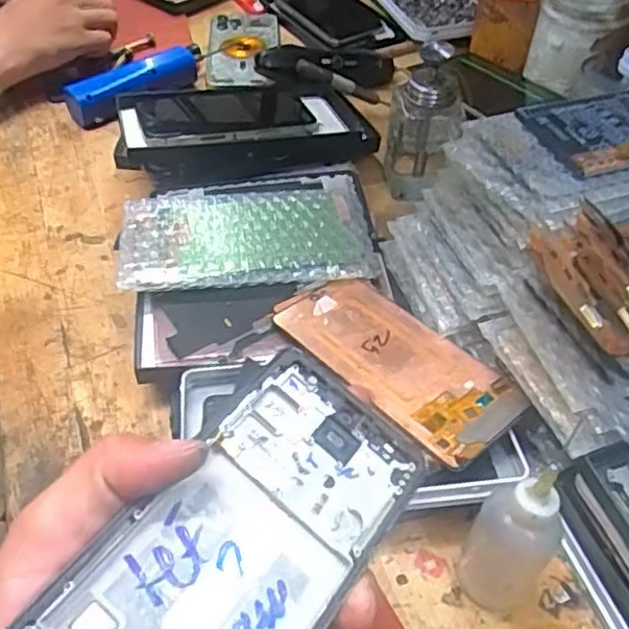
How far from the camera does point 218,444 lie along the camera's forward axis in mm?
241

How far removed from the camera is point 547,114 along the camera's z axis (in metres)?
0.365

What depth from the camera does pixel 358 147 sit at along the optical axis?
1.764ft

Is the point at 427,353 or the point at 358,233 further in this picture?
the point at 358,233

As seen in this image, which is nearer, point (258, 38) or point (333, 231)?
point (333, 231)

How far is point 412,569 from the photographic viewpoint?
359mm

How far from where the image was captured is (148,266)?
432 mm

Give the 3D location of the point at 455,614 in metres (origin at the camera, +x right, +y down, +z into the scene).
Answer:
(0.071, 0.152, 0.345)

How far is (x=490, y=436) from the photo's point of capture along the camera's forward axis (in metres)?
0.355

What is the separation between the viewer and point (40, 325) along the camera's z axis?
1.483 feet

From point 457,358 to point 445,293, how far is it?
40 mm

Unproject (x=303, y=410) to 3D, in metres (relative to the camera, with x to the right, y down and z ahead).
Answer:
(-0.005, 0.038, 0.261)

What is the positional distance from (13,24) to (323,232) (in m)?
0.354

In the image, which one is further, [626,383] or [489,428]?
[489,428]

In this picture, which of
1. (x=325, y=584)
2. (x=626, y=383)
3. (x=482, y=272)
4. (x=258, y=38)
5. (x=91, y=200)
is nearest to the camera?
(x=325, y=584)

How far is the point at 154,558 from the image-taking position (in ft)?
0.712

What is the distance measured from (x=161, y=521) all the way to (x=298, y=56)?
1.574ft

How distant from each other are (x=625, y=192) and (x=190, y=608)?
28.2cm

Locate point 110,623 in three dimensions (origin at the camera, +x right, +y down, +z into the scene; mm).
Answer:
(-63, 94, 204)

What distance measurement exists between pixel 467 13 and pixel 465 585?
58.2 centimetres

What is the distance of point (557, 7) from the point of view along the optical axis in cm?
54.3

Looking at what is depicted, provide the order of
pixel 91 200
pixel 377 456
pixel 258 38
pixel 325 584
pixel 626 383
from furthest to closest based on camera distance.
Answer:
pixel 258 38
pixel 91 200
pixel 626 383
pixel 377 456
pixel 325 584

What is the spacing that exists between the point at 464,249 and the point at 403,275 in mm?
52
